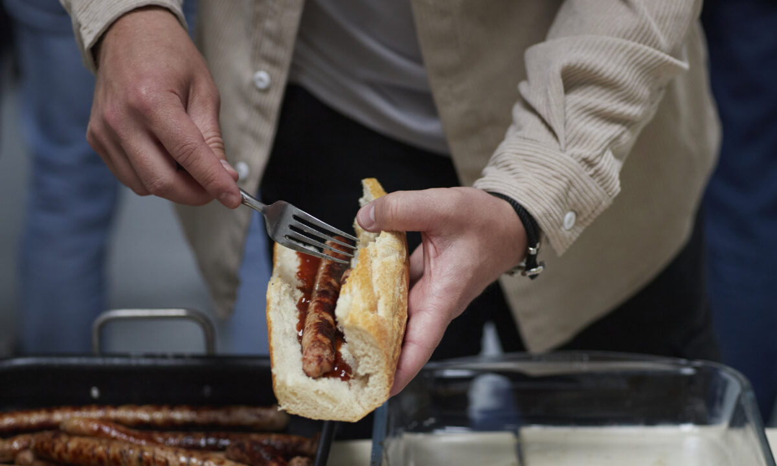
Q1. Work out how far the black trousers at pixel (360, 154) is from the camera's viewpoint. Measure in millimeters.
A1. Around 943 millimeters

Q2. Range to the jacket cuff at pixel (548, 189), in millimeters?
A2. Around 722 millimeters

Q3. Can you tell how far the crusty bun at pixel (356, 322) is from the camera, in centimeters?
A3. Around 64.2 centimeters

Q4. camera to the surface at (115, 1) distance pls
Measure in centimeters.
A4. Around 75.8 centimeters

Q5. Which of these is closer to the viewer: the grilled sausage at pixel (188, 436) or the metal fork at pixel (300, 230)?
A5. The metal fork

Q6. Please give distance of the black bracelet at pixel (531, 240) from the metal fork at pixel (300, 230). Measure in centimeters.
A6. Around 16.4 centimeters

